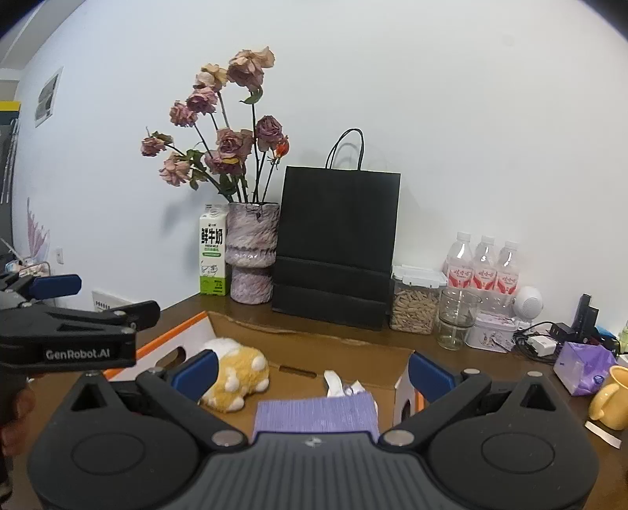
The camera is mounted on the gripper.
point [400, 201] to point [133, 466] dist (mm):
689
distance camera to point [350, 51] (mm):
572
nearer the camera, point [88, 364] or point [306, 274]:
point [88, 364]
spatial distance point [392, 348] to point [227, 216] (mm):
490
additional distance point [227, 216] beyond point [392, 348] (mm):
278
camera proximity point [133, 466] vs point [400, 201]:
point [133, 466]
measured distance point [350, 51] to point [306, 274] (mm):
589
